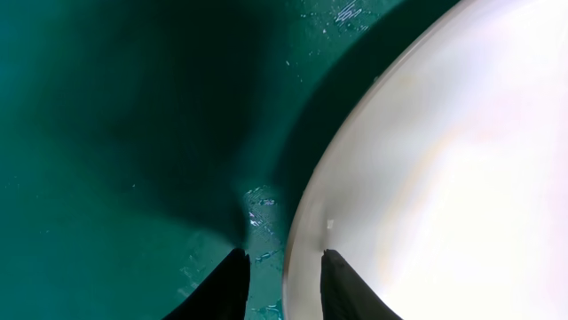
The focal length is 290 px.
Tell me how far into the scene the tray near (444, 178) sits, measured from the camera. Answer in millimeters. 96mm
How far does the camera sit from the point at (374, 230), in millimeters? 100mm
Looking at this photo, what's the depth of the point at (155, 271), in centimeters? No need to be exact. 10cm
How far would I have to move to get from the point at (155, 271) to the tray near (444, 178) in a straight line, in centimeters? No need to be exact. 11cm
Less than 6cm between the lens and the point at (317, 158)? no
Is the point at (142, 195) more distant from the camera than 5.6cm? yes
